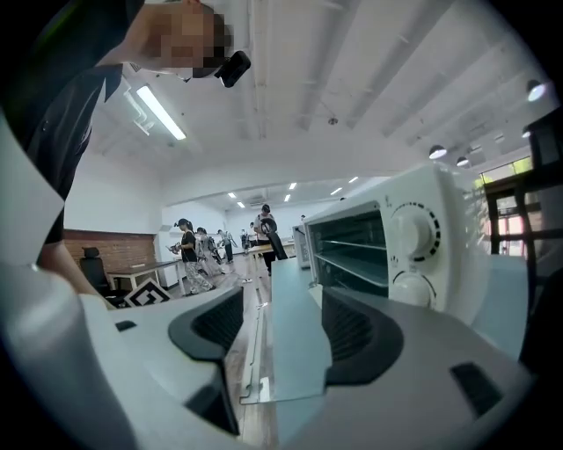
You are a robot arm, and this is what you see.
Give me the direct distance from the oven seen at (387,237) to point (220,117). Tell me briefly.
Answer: About 3.21 m, straight-line.
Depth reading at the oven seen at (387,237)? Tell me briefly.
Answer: Around 0.11 m.
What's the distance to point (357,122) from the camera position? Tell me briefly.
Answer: Looks like 2.83 m.
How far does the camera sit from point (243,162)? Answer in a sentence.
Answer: I'd estimate 2.92 m.
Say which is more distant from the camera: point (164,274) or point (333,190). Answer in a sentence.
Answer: The more distant is point (333,190).
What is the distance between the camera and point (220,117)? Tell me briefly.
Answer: Roughly 2.10 m.
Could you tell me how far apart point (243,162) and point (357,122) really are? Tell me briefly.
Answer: Straight line: 3.28 m.
